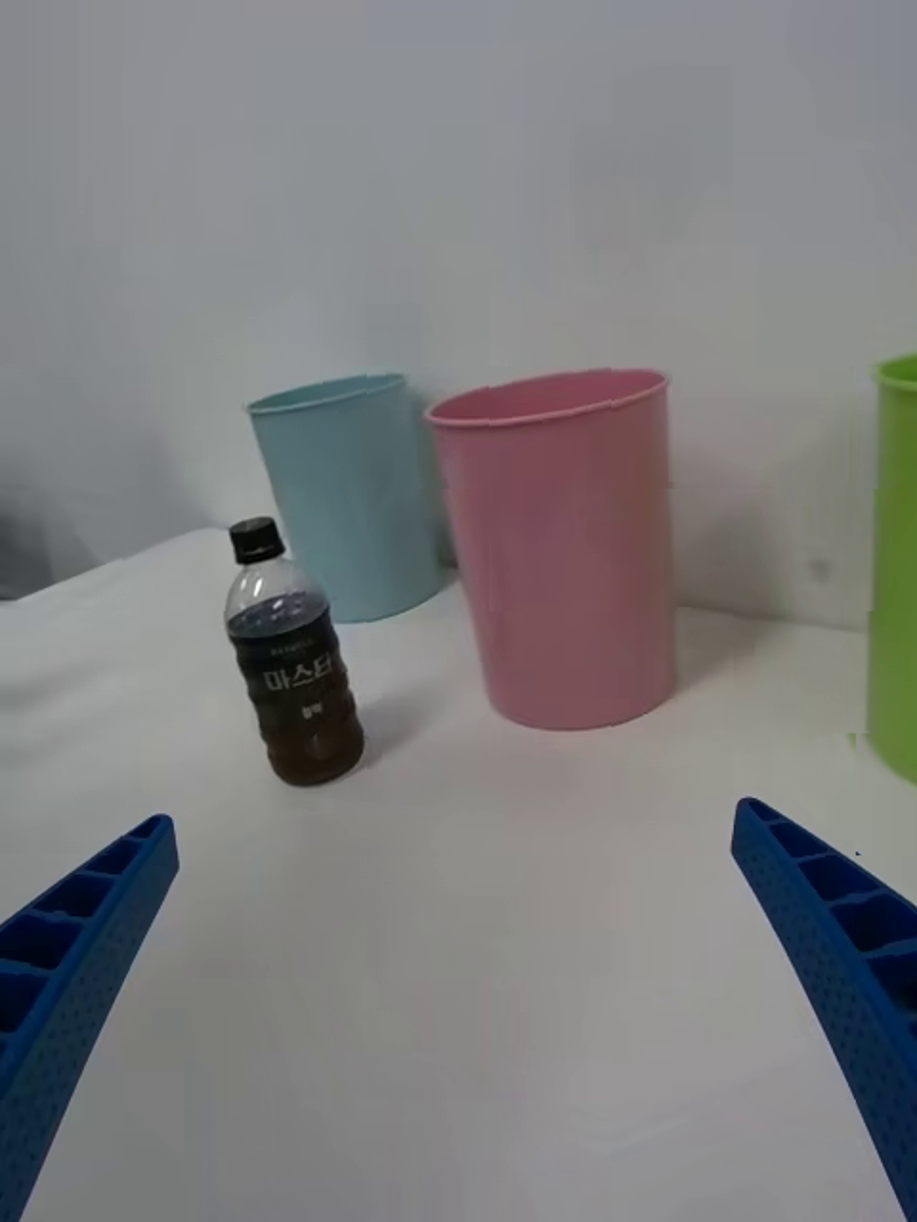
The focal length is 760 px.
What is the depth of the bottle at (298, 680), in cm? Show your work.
Actual span ≈ 18.2 cm
Edges: (246, 521), (330, 777)
Span in the image = sqrt((330 - 246)^2 + (777 - 521)^2) = 269 px
Depth = focal length * actual span / span in the image = 760 * 18.2 / 269 = 51.4 cm
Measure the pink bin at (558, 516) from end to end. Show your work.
Actual span ≈ 26.6 cm
Edges: (543, 376), (597, 725)
Span in the image = sqrt((597 - 543)^2 + (725 - 376)^2) = 353 px
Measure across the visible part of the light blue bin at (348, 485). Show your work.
Actual span ≈ 26.0 cm
Edges: (323, 384), (393, 614)
Span in the image = sqrt((393 - 323)^2 + (614 - 384)^2) = 240 px
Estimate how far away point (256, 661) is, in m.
0.478
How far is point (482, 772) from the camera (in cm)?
50.3
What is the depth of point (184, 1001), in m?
0.371
